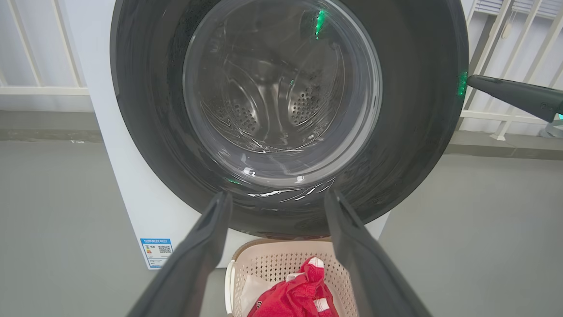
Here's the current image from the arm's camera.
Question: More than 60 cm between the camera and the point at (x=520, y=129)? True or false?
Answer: True.

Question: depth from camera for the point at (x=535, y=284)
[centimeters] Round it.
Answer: It's roughly 73 cm from the lens.

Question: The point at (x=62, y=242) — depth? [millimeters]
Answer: I'd estimate 609 mm.

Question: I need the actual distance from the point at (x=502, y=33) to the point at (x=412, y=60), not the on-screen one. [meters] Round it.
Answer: Around 1.32 m.

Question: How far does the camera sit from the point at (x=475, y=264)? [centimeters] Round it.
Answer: The camera is 78 cm from the point at (x=475, y=264).

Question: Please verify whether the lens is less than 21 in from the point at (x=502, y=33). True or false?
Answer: False.

